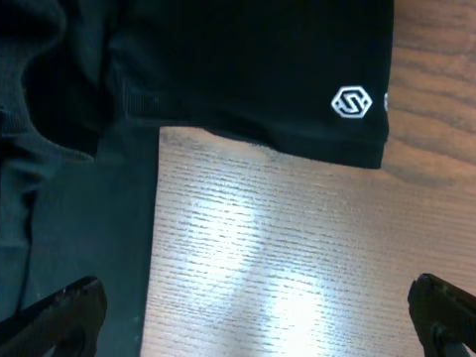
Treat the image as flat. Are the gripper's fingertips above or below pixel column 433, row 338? above
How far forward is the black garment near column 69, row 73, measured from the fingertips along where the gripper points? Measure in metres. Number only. 0.068
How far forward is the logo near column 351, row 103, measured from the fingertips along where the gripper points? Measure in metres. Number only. 0.093
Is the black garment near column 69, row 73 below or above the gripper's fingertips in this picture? above
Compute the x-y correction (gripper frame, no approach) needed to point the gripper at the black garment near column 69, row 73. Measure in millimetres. 78 to the left; 53 up
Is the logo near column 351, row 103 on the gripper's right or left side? right
